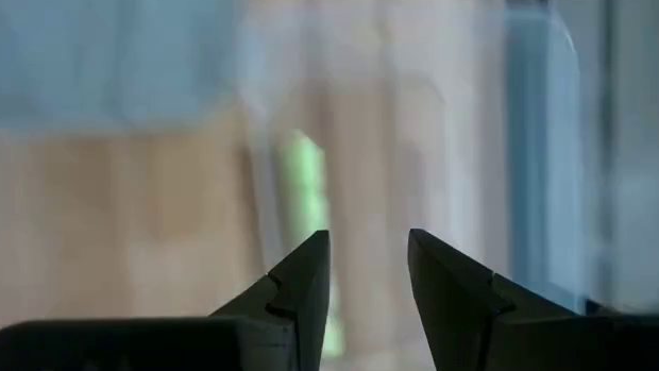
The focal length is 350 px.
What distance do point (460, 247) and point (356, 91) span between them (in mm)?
124

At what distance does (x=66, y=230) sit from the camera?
0.171m

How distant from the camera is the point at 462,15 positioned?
0.215 metres

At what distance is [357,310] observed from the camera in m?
0.214

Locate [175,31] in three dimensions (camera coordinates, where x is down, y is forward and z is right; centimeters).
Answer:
(-7.5, 16.8, -7.4)

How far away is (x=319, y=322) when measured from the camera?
0.277ft

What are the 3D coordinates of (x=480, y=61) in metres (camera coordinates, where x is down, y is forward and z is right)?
(-0.082, 0.221, 0.099)

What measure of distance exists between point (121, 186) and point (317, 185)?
10.0 centimetres

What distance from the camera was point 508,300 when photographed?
6.1 cm

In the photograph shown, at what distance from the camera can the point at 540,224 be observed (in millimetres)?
243

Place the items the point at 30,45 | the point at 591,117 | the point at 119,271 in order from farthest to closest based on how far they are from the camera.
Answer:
the point at 591,117 > the point at 119,271 > the point at 30,45

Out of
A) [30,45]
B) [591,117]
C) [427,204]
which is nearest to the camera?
[30,45]

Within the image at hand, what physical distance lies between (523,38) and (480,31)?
1.28 inches

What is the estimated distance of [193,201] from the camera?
0.185 metres

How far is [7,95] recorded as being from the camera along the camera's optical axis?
0.494 feet

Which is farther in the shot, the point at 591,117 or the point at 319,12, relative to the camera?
the point at 591,117

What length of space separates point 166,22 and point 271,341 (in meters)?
0.171

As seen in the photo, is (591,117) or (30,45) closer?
(30,45)

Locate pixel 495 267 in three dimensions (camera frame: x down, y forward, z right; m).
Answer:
(0.058, 0.238, 0.118)

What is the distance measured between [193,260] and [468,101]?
0.192 metres

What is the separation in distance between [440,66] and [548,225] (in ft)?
0.464

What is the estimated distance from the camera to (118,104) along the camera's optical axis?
16.2 cm
